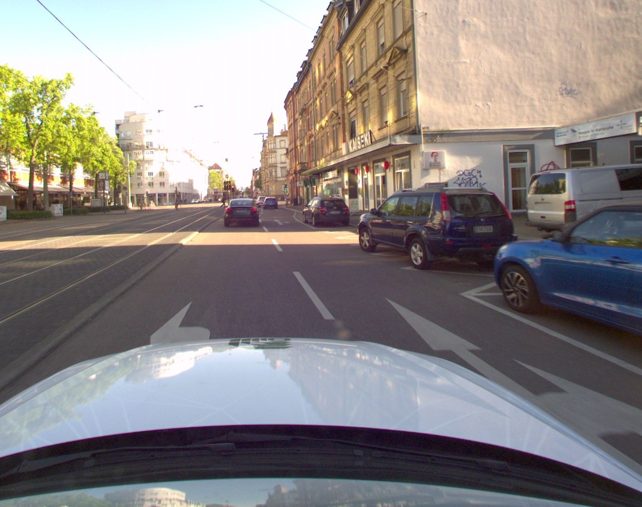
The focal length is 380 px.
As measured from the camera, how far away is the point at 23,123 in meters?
32.0

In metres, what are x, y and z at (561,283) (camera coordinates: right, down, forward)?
(2.68, 0.29, 4.99)

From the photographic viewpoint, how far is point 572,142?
58.2 feet

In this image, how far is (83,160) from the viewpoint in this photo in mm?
43501

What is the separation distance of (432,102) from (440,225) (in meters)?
11.3

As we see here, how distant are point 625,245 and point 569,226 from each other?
684 millimetres

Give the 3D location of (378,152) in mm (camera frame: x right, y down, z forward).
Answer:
(2931, -5333, 20381)

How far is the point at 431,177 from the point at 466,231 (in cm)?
1035

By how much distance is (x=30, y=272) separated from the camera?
7344 mm

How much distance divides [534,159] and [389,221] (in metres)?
12.2

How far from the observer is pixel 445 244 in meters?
7.79

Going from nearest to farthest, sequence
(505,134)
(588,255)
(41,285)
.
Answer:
(588,255)
(41,285)
(505,134)

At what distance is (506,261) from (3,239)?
20.7m

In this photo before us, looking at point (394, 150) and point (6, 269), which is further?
point (394, 150)

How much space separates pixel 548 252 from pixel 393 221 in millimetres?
4457

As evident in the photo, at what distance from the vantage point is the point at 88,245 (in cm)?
1172

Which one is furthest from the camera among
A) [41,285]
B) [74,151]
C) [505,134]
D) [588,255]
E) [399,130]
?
[74,151]

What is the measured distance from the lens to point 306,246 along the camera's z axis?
38.7 ft

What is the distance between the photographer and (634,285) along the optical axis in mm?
4198

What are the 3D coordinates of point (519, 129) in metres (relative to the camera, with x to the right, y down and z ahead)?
(8.61, -5.52, 17.99)

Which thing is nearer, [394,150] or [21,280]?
[21,280]

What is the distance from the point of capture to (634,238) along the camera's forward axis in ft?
14.4

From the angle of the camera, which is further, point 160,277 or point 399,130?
point 399,130
